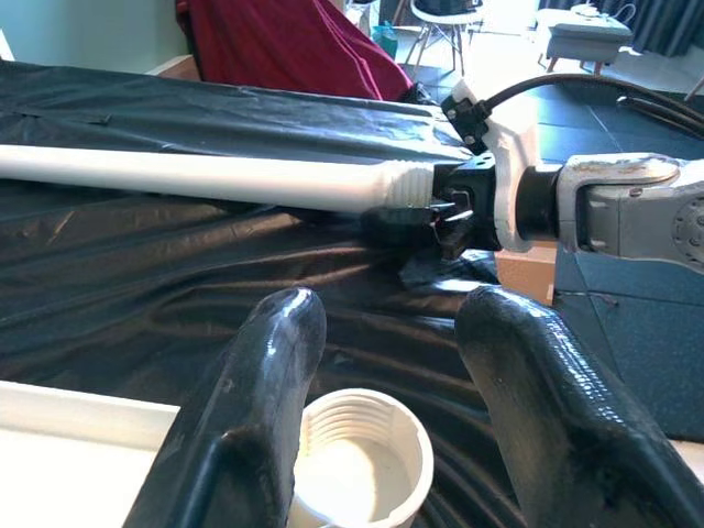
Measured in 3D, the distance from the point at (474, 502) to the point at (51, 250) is 0.31 metres.
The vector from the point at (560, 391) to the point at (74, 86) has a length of 0.66 metres.
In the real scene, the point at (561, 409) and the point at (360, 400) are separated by 0.15 metres, point to point.
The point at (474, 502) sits 0.19 metres from the camera.
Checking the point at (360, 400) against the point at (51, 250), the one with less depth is the point at (360, 400).
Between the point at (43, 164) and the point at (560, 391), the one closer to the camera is the point at (560, 391).
